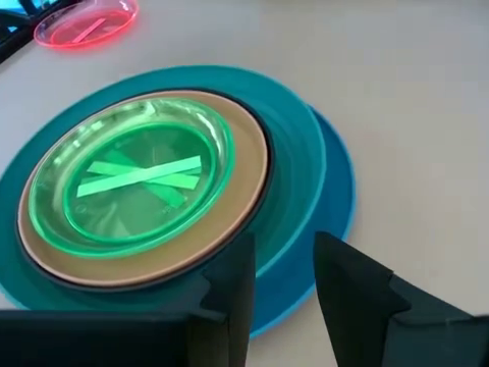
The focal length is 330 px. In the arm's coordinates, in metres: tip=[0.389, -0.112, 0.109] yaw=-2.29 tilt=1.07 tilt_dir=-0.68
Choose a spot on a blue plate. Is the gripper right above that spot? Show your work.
Blue plate: pixel (332, 194)
Going straight down, the gripper lands at: (285, 345)
Offset right in the image ≈ 0.040 m
Offset up in the image ≈ 0.095 m
Image right, in the arm's axes = (cos(yaw), sin(yaw)) = (cos(-2.29), sin(-2.29)) = (-0.659, -0.752)
Image up, in the arm's axes = (-sin(yaw), cos(yaw)) = (0.752, -0.659)
Move = offset right * image right + offset up * image up = 0.040 * (-0.659, -0.752) + 0.095 * (0.752, -0.659) = (0.045, -0.093) m
New position = tip + move = (0.389, -0.112) + (0.045, -0.093) = (0.434, -0.205) m
Distance to move = sqrt(0.045^2 + (-0.093)^2) = 0.103 m
Lined up (within 0.02 m)? 0.103 >= 0.02, so no
